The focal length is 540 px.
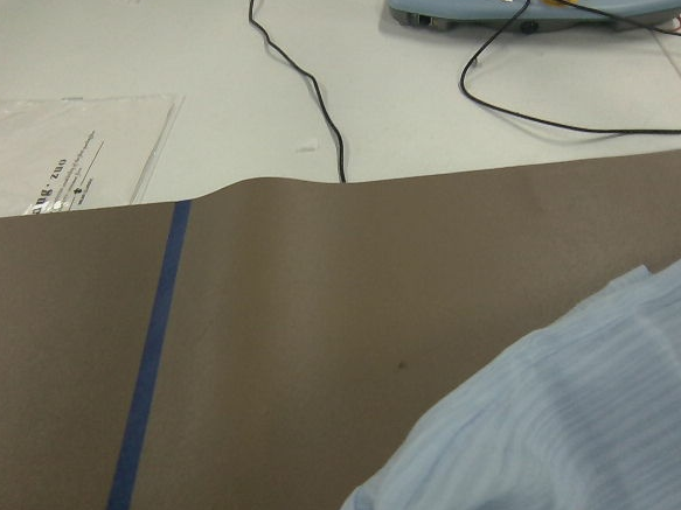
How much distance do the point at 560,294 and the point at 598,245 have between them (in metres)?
0.037

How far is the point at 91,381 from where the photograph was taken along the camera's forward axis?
252 mm

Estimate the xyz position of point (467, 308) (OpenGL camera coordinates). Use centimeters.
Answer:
(6.0, -2.5, -25.4)

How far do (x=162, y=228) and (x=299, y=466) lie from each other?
154 mm

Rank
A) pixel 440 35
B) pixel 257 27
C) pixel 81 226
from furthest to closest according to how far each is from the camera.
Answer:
1. pixel 257 27
2. pixel 440 35
3. pixel 81 226

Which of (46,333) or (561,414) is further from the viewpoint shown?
(46,333)

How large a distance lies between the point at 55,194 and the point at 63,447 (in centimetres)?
30.5

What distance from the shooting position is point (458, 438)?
0.211 m

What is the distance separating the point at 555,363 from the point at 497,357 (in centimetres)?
2.4

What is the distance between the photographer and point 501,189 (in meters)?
0.295

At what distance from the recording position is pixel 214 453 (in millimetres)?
226

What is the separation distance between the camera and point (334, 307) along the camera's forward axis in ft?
0.858

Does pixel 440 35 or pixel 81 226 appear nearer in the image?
pixel 81 226

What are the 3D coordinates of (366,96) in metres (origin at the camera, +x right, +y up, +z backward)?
(0.025, 0.153, -0.522)

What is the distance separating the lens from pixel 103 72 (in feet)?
1.917

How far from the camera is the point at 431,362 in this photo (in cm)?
24.0

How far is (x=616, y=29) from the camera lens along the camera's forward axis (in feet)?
1.791

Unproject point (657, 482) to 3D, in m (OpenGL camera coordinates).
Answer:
(0.122, -0.088, -0.207)

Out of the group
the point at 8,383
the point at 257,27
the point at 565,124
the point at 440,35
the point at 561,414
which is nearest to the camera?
the point at 561,414

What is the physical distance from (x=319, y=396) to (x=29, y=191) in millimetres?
379

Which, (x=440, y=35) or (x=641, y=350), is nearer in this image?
(x=641, y=350)

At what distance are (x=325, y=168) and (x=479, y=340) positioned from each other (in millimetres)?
261

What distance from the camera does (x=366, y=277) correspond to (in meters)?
0.270
